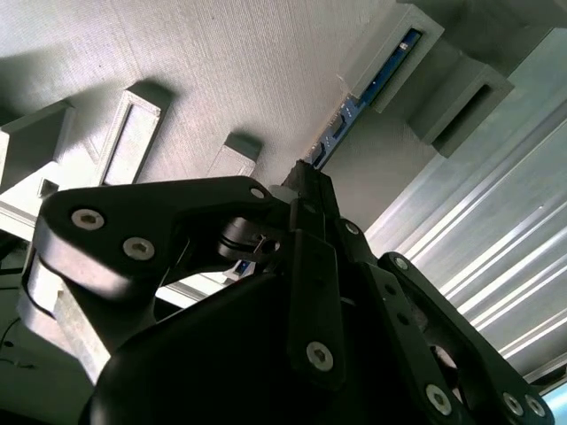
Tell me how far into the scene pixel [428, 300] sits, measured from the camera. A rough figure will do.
11 cm.

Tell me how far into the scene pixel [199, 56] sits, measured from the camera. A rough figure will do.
15 cm.

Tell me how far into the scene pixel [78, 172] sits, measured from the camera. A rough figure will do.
18 cm.

